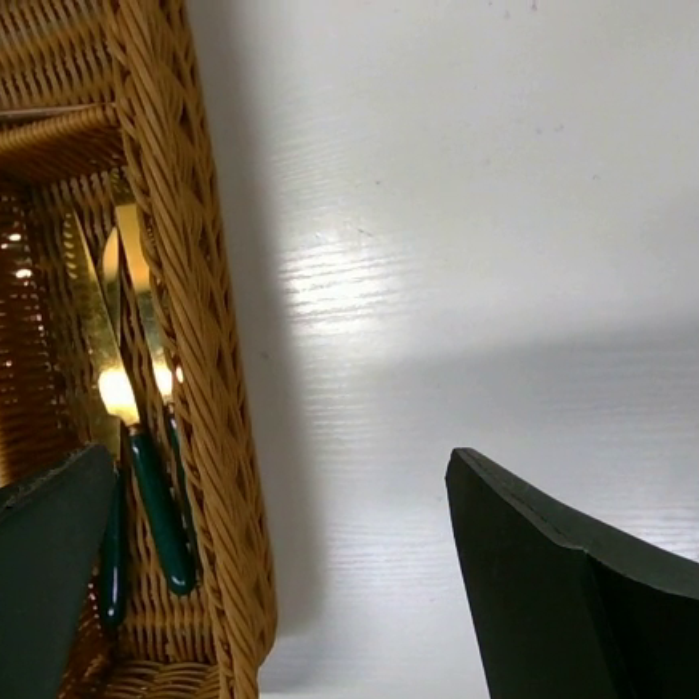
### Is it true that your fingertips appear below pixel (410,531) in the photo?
no

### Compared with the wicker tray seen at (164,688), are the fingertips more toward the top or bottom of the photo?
top

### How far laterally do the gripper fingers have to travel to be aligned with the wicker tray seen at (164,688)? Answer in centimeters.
left by 6 cm

